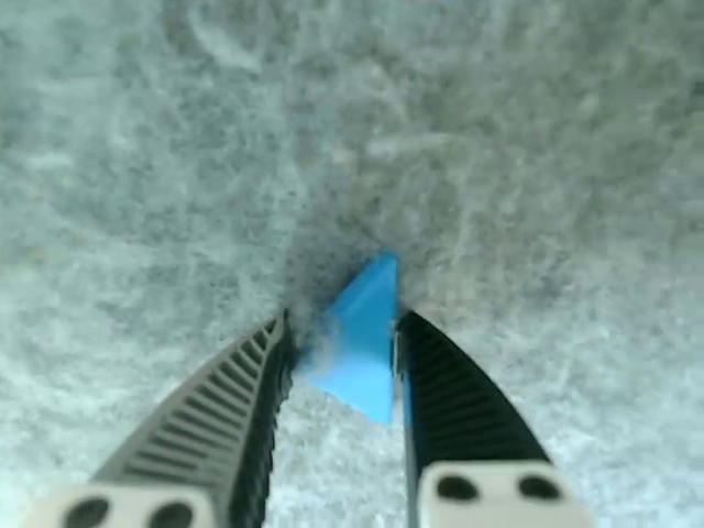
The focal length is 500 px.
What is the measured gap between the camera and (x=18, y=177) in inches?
3.97

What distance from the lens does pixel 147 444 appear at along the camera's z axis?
0.277 ft

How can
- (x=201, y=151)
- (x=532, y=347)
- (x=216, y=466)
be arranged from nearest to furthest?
(x=216, y=466)
(x=201, y=151)
(x=532, y=347)

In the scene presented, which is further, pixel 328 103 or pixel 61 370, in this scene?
pixel 61 370

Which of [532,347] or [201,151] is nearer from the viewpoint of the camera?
[201,151]

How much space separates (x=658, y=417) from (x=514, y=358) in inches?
2.17

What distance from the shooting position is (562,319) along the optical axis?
12.8 cm

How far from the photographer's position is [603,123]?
10.6 cm

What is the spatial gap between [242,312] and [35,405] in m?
0.059

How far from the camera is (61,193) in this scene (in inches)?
4.04

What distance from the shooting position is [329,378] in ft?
0.388

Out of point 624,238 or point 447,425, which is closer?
point 447,425

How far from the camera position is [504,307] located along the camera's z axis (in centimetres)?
12.4

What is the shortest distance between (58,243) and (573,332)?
124 mm

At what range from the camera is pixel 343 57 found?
0.312 feet

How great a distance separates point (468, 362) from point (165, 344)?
0.070 metres

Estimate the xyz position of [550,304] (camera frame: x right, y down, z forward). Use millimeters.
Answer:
(52, 11, 125)

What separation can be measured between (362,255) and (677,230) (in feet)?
0.248

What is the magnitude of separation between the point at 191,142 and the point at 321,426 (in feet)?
0.265

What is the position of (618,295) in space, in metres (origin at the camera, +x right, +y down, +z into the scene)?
(0.070, 0.009, 0.126)

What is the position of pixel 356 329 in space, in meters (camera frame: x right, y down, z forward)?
(0.004, 0.016, 0.111)

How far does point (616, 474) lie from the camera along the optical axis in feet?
0.516

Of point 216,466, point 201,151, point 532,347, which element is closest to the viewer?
point 216,466
